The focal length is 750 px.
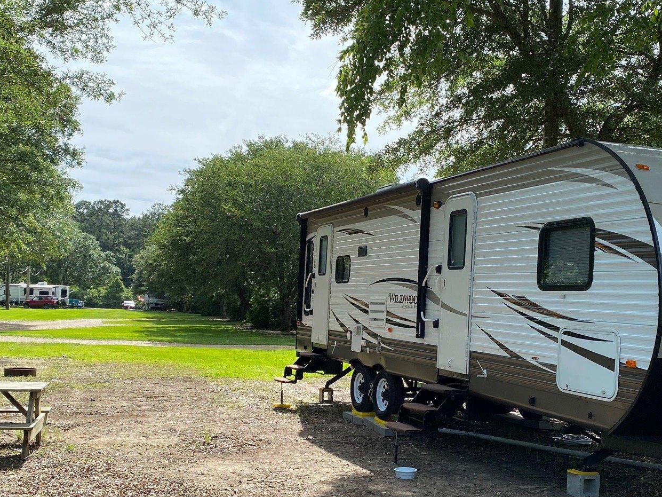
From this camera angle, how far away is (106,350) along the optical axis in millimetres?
22453

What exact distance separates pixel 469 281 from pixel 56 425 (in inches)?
227

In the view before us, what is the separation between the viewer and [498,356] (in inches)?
313

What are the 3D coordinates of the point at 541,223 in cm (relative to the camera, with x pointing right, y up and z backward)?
(208, 24, -738)

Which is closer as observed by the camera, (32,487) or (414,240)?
(32,487)

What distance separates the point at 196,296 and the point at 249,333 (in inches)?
321

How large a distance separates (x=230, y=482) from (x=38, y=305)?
72744mm

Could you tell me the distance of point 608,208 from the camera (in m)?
6.49

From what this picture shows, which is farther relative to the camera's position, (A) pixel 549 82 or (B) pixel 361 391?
(A) pixel 549 82

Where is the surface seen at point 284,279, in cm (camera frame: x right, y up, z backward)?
(-210, -141, -3394)

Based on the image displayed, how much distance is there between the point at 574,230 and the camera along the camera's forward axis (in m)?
6.96

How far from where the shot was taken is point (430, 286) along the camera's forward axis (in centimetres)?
952

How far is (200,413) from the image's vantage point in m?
11.4

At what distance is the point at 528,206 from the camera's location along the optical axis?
7651 mm

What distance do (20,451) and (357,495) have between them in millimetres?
3909

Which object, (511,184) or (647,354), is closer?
(647,354)

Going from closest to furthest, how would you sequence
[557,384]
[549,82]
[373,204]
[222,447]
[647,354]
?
[647,354] → [557,384] → [222,447] → [373,204] → [549,82]

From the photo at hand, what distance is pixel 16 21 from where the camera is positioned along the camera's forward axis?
14884mm

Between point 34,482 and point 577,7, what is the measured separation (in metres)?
13.0

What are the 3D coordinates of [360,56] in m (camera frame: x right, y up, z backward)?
(0.32, 2.04, -8.09)

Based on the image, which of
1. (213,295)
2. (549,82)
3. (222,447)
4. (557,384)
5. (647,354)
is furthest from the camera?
(213,295)

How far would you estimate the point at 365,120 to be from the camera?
8.18 metres

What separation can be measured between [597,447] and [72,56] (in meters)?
12.3
